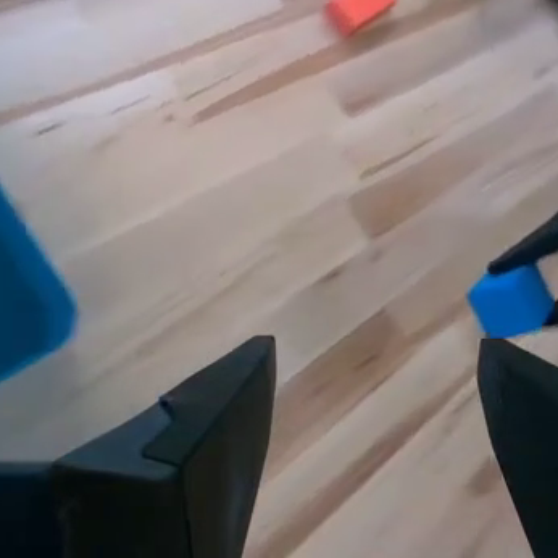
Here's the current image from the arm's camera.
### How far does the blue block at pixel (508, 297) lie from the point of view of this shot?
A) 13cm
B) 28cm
B)

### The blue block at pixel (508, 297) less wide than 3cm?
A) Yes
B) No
B)

